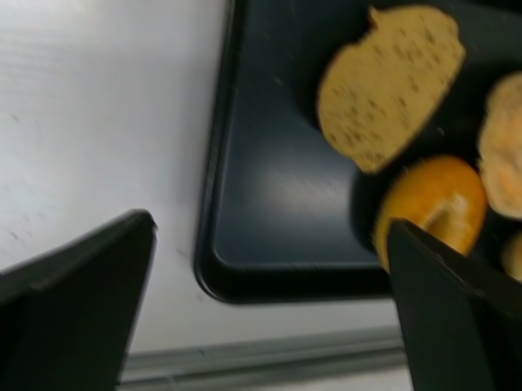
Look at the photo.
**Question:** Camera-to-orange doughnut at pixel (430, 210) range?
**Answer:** Approximately 0.321 metres

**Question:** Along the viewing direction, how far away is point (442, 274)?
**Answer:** Approximately 0.096 metres

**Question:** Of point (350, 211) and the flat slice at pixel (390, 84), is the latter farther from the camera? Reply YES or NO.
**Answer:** NO

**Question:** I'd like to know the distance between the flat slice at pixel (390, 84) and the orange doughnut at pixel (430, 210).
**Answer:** Approximately 0.094 metres

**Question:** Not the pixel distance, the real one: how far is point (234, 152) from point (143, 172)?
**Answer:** Approximately 0.058 metres

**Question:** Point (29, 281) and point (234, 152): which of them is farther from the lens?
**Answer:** Point (234, 152)

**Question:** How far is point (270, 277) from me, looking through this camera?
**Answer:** Approximately 0.348 metres

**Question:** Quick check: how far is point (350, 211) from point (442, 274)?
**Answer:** Approximately 0.255 metres

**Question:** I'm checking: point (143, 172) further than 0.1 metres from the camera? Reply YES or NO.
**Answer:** YES

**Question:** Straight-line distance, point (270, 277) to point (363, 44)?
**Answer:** Approximately 0.176 metres

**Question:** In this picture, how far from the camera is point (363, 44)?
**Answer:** Approximately 0.274 metres

